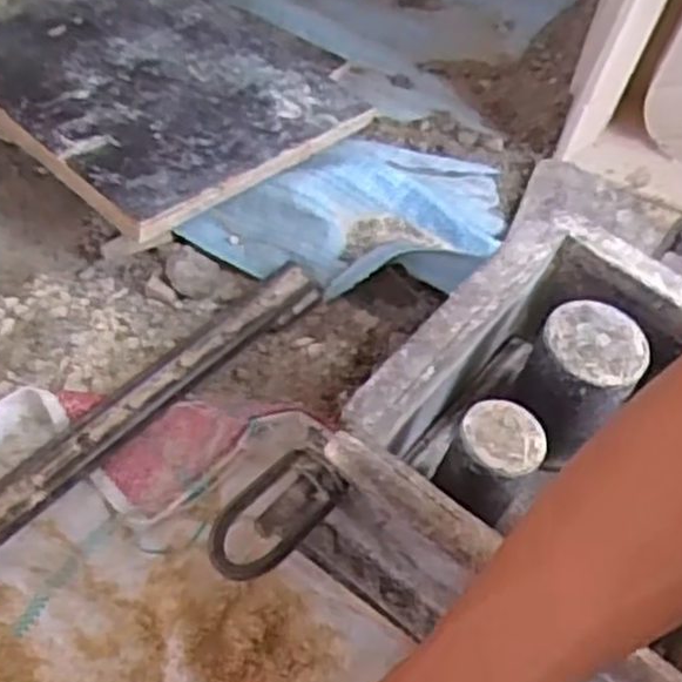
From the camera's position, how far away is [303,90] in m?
0.70

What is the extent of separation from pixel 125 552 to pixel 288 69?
1.337 ft

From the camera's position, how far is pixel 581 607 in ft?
1.07

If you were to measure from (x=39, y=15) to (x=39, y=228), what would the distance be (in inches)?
7.23

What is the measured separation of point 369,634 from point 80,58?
1.522 ft

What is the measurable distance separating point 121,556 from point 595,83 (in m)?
0.49

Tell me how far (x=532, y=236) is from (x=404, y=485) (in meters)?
0.19

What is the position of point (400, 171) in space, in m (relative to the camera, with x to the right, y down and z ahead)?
(0.046, -0.131, 0.691)

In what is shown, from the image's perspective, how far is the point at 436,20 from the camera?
84.8 centimetres

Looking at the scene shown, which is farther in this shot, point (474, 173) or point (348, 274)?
point (474, 173)

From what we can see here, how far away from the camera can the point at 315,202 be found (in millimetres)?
656

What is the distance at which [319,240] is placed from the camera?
65.3 centimetres

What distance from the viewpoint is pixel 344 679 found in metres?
0.48

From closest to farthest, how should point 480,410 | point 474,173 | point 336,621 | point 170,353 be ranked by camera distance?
point 480,410, point 336,621, point 170,353, point 474,173

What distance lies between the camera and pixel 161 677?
1.528ft

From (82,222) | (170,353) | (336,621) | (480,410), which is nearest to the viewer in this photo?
(480,410)

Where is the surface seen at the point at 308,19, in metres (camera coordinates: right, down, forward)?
(-0.029, -0.286, 0.790)

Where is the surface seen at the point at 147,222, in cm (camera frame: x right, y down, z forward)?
(-12.4, -7.6, 56.6)

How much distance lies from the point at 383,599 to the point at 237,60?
0.44 m

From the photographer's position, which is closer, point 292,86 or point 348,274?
point 348,274

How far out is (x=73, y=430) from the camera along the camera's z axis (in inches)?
20.60

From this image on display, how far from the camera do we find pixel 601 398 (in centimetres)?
49.1

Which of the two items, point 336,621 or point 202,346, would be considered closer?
point 336,621
